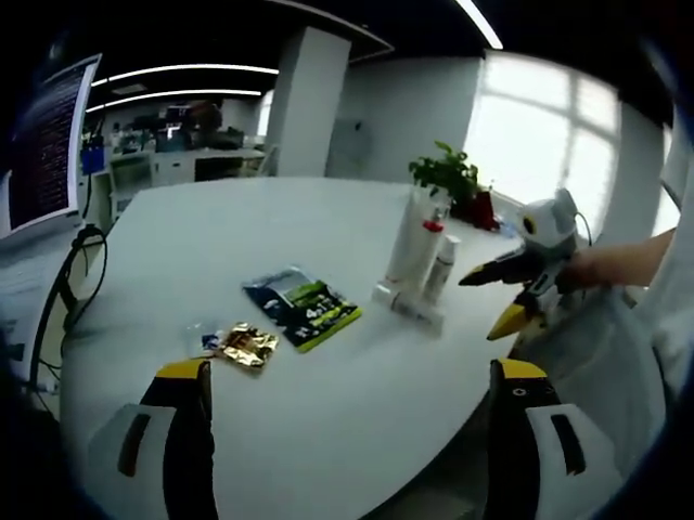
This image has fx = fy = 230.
Query: Is the spot at [303, 306] nearer to the camera than the spot at [365, 426], or the other way round? Format: JSON
Result: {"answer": "spot at [365, 426]"}
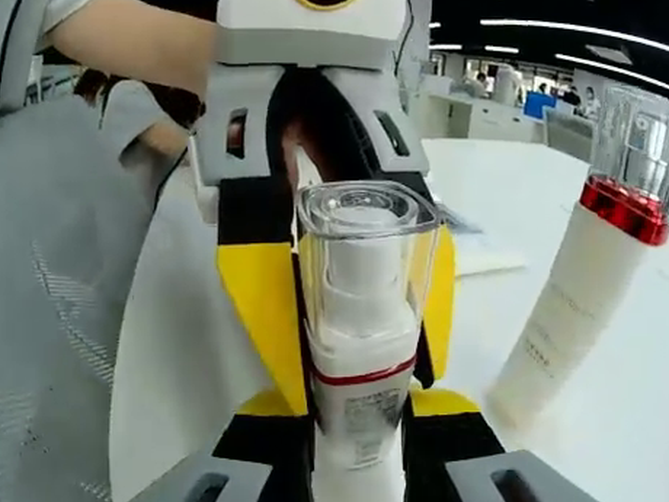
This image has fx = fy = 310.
Query: Is the spot at [435, 320] nearer to the camera than the spot at [474, 464], or the other way round? Format: JSON
Result: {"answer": "spot at [474, 464]"}
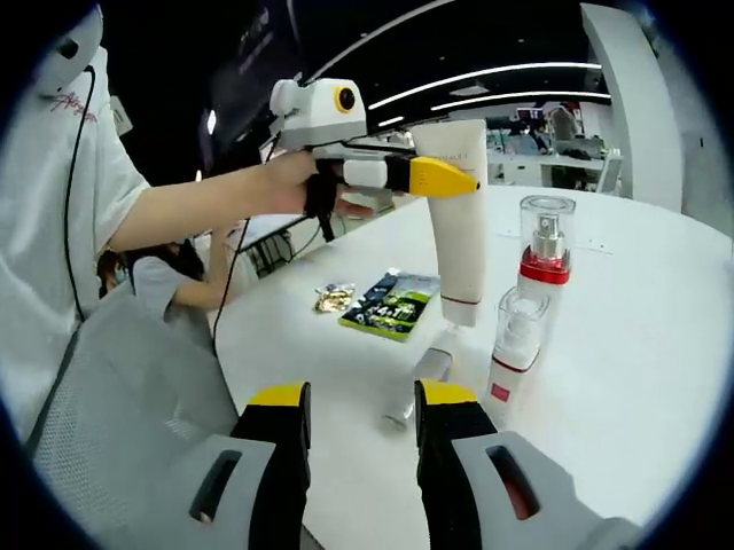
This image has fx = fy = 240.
Query: Is the spot at [371, 447] nearer to the camera than the spot at [546, 131], or the other way round? Format: JSON
Result: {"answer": "spot at [371, 447]"}
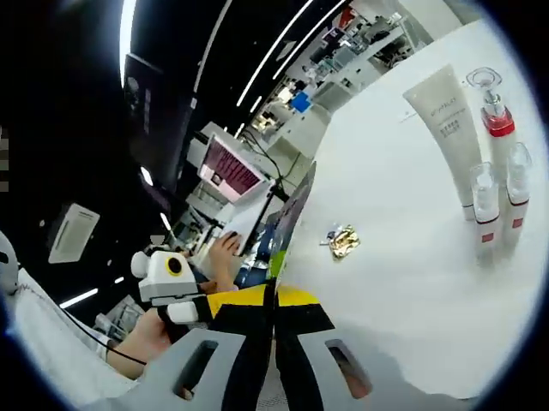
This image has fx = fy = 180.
Query: Is the spot at [297, 275] nearer to the camera than the spot at [341, 318], or the other way round? Format: JSON
Result: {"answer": "spot at [341, 318]"}
